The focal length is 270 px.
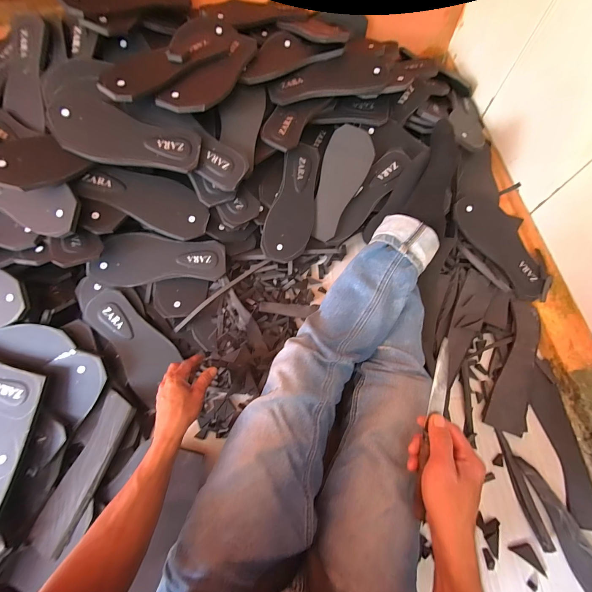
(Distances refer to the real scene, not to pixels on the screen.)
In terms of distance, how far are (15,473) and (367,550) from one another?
0.546 meters

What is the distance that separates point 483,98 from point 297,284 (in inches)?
26.30

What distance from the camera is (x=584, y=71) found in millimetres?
487

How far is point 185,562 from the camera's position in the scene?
1.107ft

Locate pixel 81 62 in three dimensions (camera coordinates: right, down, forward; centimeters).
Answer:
(-40.6, -44.2, 52.1)

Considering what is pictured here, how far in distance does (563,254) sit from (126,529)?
0.823 metres

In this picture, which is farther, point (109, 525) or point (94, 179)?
point (94, 179)

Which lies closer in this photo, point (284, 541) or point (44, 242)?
point (284, 541)

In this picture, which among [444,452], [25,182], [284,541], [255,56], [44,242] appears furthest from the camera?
[255,56]

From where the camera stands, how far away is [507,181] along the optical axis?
0.637 metres

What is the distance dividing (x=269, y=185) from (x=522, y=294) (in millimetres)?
565

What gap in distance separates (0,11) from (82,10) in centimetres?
38.7

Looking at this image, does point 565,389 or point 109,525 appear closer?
point 109,525

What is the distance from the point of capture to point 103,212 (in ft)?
1.647

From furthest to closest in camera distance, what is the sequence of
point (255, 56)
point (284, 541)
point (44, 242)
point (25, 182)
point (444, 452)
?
point (255, 56) → point (44, 242) → point (25, 182) → point (284, 541) → point (444, 452)

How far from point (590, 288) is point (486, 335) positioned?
7.09 inches

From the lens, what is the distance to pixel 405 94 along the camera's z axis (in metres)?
0.611

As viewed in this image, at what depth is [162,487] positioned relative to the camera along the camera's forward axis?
0.360m

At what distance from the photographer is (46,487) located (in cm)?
47.2

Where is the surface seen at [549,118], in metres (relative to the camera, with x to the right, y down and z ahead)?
(0.508, -0.355, 0.550)

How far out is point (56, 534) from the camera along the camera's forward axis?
44.2 centimetres

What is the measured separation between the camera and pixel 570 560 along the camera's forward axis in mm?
433

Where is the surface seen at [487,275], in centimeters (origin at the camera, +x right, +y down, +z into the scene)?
(38.1, -4.1, 54.8)
